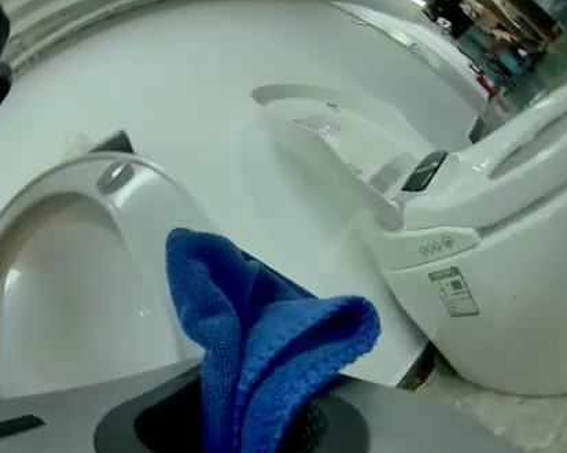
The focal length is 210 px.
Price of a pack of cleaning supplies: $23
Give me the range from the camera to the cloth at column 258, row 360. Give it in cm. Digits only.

6.7

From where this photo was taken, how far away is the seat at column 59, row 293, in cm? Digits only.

11.5

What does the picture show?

A blue cloth is held by a gripper near a white toilet and other white bathroom fixtures.

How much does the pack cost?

The pack costs $23.

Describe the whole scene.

A gripper holds a folded blue cloth in front of white bathroom fixtures. A white toilet with a control panel and a green-and-white label stands on the right, and a rounded white basin-like fixture is on the left. Some cluttered items are blurred in the top right corner.

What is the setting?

An area with white bathroom fixtures

